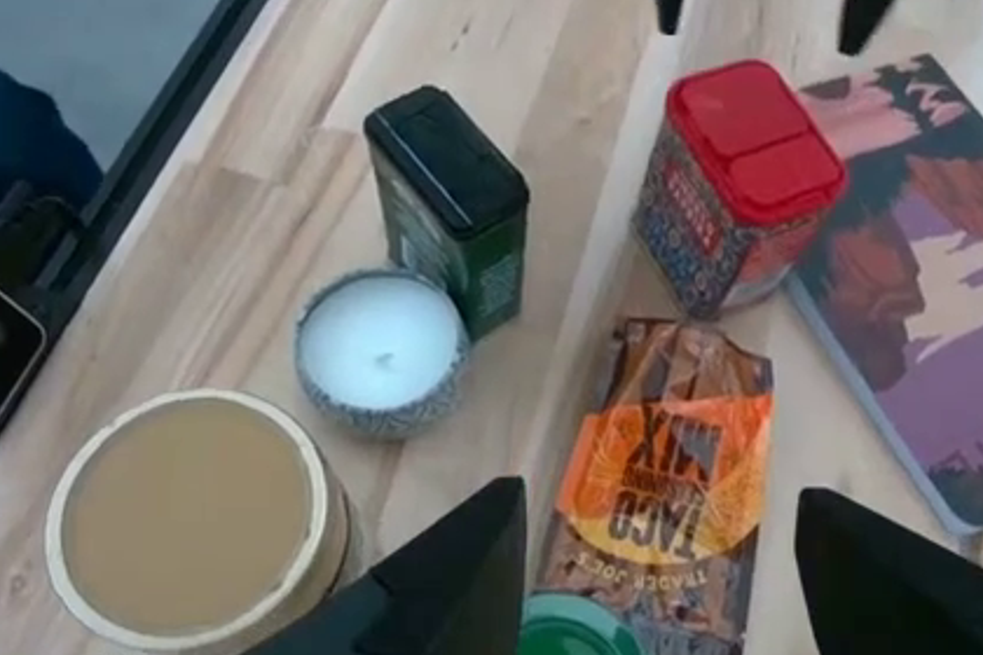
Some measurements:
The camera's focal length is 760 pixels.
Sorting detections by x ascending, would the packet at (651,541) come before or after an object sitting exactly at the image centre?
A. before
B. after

B. after

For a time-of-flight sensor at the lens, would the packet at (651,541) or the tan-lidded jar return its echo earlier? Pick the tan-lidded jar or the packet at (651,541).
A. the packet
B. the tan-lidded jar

B. the tan-lidded jar

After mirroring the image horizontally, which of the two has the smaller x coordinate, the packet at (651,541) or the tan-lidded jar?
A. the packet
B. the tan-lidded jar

A. the packet

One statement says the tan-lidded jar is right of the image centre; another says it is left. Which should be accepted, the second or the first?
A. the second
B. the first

A. the second

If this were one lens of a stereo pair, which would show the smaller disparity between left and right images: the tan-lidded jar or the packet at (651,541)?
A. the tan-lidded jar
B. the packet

B. the packet

